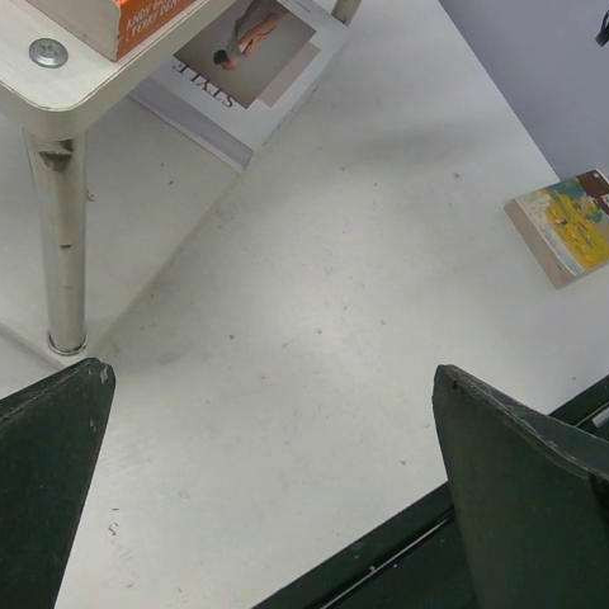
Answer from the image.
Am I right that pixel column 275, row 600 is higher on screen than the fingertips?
no
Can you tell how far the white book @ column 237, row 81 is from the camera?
526 millimeters
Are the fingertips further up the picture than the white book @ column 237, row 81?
no
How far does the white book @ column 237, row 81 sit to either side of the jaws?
left by 49 millimeters
